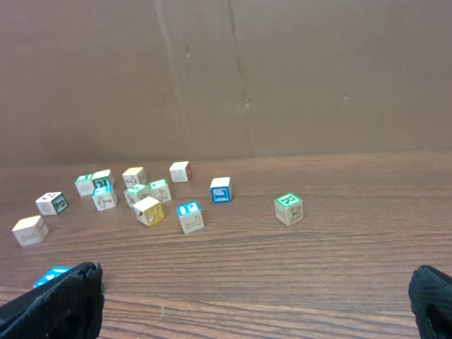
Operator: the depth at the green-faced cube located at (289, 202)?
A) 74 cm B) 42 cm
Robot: B
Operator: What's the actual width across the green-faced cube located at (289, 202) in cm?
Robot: 4 cm
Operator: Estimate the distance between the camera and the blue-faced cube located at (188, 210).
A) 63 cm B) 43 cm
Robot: B
